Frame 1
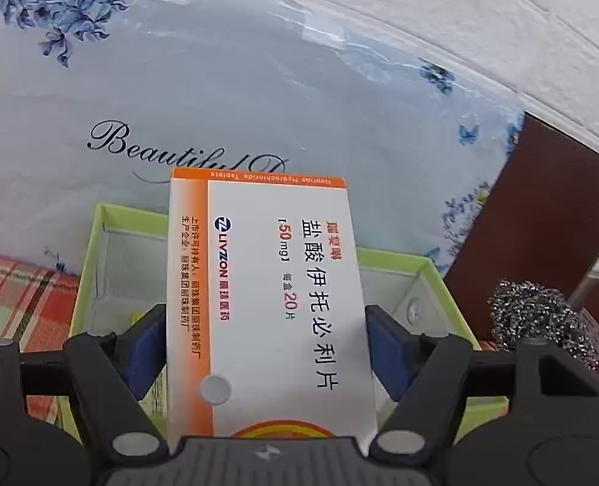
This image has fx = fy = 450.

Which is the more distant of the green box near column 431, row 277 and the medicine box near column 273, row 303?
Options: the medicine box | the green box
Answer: the green box
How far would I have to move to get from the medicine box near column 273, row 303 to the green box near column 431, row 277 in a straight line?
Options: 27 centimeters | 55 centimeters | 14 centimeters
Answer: 27 centimeters
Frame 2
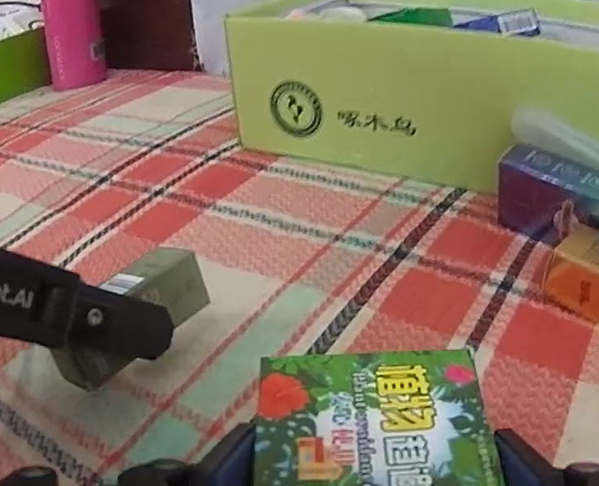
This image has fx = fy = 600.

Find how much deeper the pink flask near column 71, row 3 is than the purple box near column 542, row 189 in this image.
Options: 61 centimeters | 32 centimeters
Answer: 32 centimeters
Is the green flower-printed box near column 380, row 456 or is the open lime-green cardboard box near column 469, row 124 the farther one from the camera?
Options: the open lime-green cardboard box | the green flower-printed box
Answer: the open lime-green cardboard box
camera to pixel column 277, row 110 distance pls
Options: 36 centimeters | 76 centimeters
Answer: 36 centimeters
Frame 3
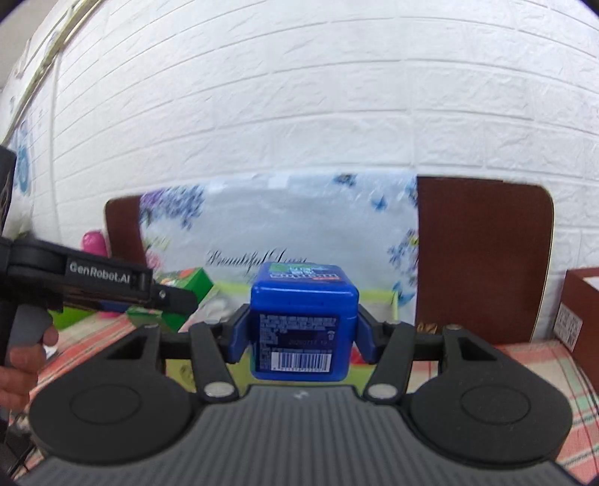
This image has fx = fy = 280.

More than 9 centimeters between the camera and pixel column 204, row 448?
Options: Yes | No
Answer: No
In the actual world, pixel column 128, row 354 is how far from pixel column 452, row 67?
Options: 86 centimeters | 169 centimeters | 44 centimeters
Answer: 44 centimeters
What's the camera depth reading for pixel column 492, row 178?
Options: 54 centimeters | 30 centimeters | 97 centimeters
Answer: 30 centimeters
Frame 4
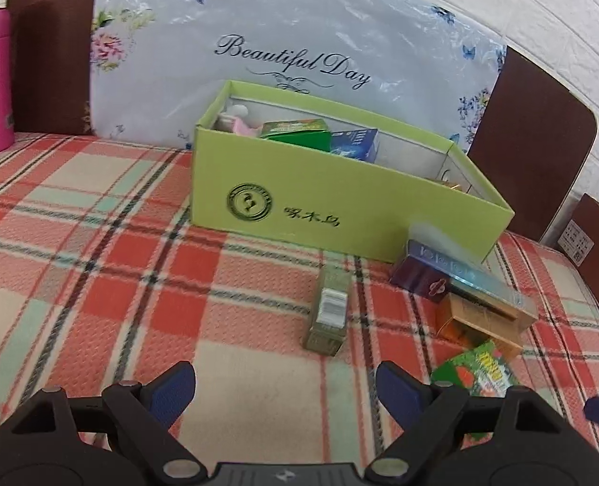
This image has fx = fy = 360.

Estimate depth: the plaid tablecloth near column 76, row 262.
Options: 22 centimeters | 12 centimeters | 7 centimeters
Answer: 22 centimeters
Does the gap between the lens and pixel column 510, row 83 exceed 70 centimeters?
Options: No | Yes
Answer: No
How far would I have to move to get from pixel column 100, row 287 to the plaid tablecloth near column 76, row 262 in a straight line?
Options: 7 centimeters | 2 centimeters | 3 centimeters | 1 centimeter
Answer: 3 centimeters
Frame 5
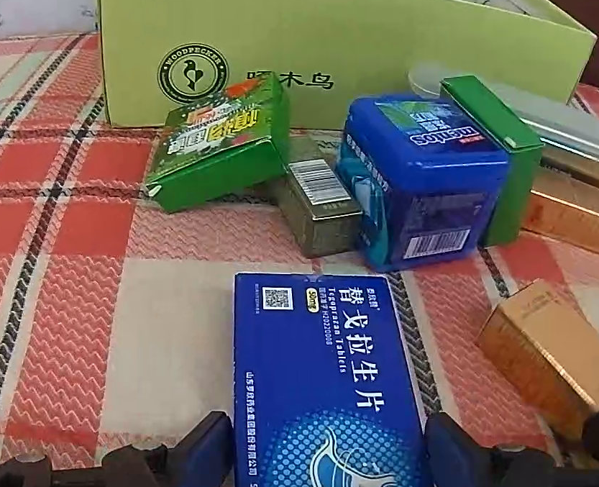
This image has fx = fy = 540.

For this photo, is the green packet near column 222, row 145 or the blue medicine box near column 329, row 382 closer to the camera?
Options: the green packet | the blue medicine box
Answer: the blue medicine box
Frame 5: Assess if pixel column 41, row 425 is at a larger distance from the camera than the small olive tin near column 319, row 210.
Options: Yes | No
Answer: No
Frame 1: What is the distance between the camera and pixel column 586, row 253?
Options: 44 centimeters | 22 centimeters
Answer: 44 centimeters
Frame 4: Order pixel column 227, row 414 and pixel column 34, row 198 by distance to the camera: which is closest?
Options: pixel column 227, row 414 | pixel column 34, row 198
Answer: pixel column 227, row 414
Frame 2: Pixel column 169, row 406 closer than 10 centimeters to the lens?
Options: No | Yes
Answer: No
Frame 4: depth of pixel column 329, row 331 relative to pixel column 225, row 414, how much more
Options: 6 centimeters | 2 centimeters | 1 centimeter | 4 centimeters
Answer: 4 centimeters
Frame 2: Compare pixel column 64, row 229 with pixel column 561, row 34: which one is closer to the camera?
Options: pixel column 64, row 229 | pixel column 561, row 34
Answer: pixel column 64, row 229
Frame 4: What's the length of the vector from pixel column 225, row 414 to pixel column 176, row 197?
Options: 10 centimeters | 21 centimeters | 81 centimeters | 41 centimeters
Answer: 21 centimeters
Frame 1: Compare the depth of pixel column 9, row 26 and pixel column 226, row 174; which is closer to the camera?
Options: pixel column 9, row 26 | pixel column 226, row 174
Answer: pixel column 226, row 174
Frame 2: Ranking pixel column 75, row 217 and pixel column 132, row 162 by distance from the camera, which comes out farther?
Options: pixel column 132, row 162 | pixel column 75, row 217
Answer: pixel column 132, row 162
